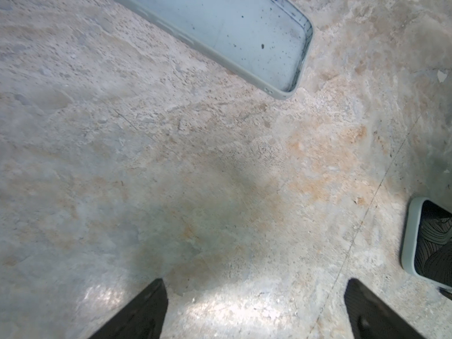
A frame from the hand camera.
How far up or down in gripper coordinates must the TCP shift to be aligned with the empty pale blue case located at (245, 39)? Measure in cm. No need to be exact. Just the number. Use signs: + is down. -11
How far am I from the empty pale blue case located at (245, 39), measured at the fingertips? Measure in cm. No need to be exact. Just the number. 16
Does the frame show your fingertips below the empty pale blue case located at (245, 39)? yes
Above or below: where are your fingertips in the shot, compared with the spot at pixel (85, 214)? below
